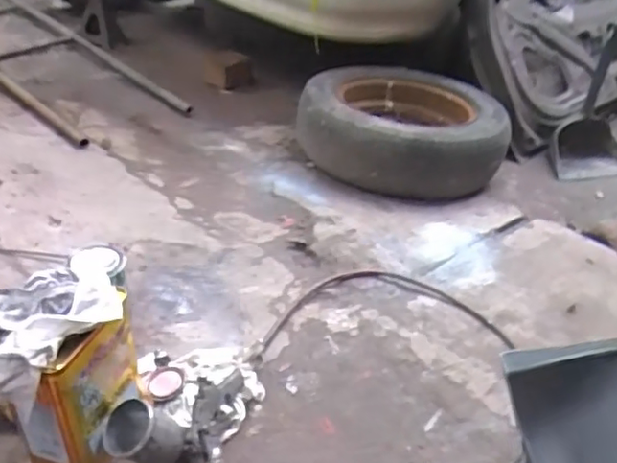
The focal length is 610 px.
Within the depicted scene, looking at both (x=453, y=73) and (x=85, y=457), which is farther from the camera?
(x=453, y=73)

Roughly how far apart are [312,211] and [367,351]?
43.5 cm

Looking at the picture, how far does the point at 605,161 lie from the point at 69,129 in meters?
1.596

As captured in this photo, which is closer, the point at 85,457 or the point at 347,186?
the point at 85,457

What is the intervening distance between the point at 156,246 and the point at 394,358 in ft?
1.876

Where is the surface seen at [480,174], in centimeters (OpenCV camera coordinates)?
(44.1, -14.5, 156.9)

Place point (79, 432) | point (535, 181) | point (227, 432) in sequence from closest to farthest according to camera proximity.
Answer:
point (79, 432) → point (227, 432) → point (535, 181)

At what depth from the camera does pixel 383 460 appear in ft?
3.125

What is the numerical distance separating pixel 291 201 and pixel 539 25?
0.997 meters

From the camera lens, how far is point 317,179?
5.214ft

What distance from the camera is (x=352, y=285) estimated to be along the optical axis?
1.236 metres

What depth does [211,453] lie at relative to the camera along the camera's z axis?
887 mm

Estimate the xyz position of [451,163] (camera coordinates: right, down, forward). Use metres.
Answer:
(0.354, -0.168, 1.510)

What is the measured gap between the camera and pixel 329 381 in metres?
1.054

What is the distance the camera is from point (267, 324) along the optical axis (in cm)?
114.0

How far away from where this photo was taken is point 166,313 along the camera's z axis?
1143 mm

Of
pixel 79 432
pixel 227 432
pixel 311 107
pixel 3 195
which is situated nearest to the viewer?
pixel 79 432

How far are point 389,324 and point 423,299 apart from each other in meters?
0.132

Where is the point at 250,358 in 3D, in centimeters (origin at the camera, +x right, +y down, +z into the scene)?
(-9.7, 21.1, 101.9)

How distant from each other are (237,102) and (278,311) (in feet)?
3.897

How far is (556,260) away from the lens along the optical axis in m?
1.377

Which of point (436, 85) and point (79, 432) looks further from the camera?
point (436, 85)

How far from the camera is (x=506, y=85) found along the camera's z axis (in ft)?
6.263
